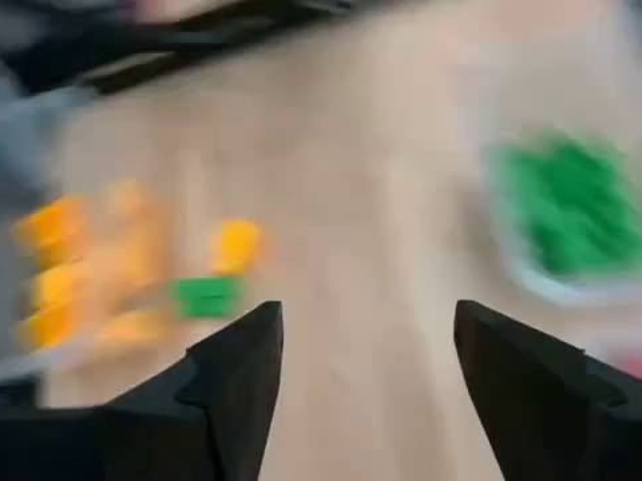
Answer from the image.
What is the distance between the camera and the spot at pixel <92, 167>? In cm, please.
54.8
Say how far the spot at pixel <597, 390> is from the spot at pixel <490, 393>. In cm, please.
2.6
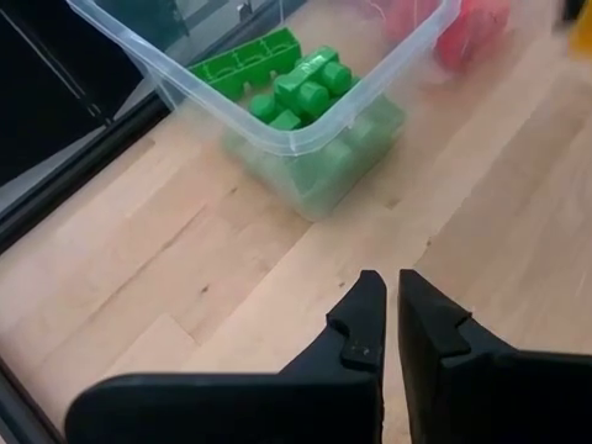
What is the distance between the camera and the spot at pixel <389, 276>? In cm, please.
33.3
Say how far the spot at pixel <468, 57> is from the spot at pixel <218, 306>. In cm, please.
36.0
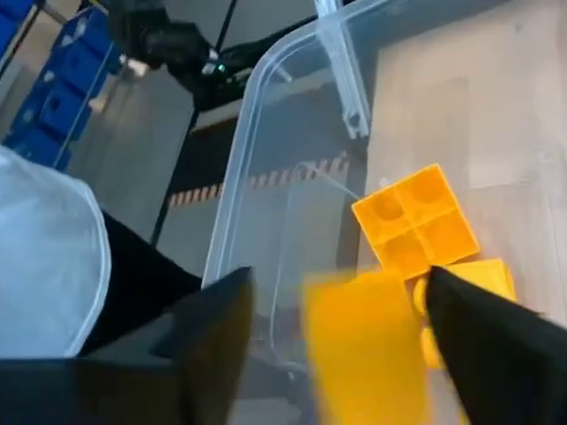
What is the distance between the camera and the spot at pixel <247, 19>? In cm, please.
244.3
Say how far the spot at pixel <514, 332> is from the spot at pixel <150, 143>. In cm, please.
266.6
